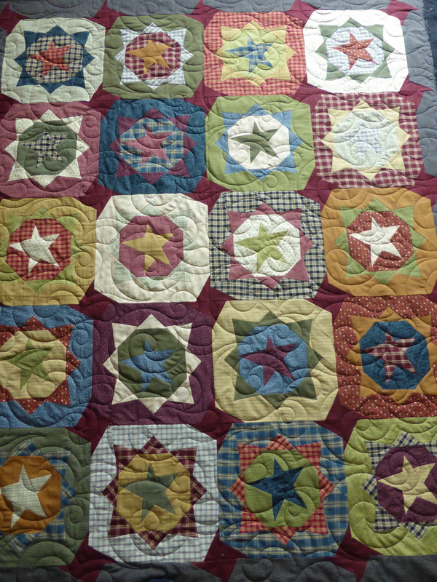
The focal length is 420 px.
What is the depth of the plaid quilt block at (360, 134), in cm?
139.4
